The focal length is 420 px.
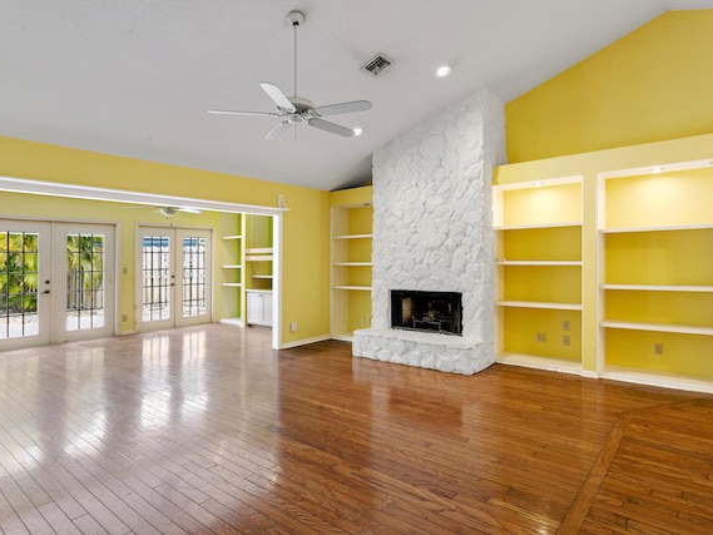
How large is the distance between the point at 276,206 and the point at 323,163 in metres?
1.03

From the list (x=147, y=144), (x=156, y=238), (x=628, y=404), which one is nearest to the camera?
(x=628, y=404)

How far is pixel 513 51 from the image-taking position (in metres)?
4.84

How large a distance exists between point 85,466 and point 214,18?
355cm

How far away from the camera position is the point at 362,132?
584 cm

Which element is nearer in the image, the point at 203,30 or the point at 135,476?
the point at 135,476

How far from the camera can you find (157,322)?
8922 millimetres

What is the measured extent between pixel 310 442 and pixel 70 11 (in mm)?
3683

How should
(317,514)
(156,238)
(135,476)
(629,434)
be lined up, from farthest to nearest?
(156,238), (629,434), (135,476), (317,514)

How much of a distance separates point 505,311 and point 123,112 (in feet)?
17.5

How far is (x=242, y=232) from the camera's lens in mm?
9636

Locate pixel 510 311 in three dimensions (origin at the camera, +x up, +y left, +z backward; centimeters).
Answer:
(-64, -225, -601)

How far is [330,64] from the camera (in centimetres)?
434

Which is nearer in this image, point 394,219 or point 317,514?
point 317,514

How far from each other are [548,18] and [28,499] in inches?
237

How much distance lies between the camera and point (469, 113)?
5474mm

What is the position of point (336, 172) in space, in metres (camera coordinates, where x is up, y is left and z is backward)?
(1.57, 0.32, -6.90)

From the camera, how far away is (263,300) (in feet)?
29.5

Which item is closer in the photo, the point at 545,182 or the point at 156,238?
the point at 545,182

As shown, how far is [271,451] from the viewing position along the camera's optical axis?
3116 millimetres

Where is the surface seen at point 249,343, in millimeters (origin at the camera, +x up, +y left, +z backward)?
(-1328, 1844, -7314)

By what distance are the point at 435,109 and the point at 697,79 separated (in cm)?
302

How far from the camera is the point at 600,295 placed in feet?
16.3
